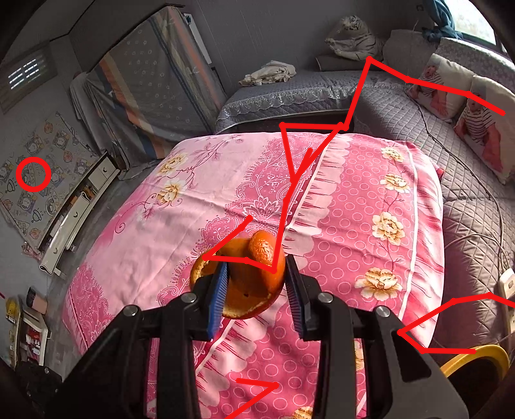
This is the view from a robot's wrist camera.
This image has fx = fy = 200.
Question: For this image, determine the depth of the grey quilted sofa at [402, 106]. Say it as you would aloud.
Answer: Sixty-eight centimetres.

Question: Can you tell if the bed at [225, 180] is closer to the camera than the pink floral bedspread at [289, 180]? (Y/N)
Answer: N.

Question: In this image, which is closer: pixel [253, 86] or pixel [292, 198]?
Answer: Pixel [292, 198].

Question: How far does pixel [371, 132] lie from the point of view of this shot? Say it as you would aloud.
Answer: Seventy-six centimetres.

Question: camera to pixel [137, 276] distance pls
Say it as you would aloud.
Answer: Thirty centimetres.

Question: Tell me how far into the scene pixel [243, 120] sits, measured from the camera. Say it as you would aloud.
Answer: One hundred thirty-two centimetres.

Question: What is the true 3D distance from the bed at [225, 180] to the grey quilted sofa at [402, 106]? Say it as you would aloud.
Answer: Ninety-five centimetres.

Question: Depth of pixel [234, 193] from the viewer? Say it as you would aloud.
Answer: Thirty-seven centimetres.

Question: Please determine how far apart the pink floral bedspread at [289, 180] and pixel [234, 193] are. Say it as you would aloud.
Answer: Eleven centimetres.

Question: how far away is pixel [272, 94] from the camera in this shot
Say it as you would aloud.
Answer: One hundred twenty centimetres.

